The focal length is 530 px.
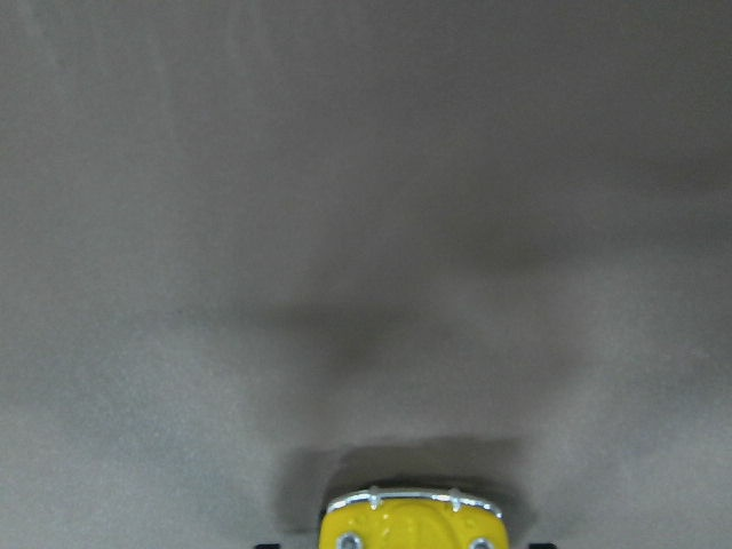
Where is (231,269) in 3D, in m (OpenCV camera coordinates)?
(-0.029, -0.002, 0.116)

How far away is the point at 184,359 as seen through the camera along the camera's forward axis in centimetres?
12.7

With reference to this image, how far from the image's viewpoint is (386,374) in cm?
12.7

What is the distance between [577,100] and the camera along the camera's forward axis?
0.326ft

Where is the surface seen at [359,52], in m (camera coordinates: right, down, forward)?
(-0.001, -0.041, 0.097)

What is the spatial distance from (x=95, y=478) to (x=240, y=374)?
0.056 meters

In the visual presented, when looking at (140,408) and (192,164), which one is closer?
(192,164)

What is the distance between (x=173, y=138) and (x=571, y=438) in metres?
0.118

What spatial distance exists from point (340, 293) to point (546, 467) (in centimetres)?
7.4

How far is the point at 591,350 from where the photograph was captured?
124mm

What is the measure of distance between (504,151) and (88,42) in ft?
0.264

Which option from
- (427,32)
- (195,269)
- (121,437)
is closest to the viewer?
(427,32)

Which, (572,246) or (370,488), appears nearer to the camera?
(572,246)

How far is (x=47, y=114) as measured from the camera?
102 millimetres

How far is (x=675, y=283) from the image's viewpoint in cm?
11.5

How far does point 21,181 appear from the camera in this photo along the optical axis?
0.108m

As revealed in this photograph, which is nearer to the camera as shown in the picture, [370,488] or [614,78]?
[614,78]

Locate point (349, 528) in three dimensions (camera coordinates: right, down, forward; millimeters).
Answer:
(-4, 63, 132)

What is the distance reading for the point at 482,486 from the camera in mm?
144

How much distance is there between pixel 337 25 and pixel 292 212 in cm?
3.6

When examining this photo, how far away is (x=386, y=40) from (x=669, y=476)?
13.1cm

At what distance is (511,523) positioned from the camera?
150mm

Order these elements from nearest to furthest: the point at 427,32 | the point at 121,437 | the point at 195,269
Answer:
the point at 427,32 < the point at 195,269 < the point at 121,437
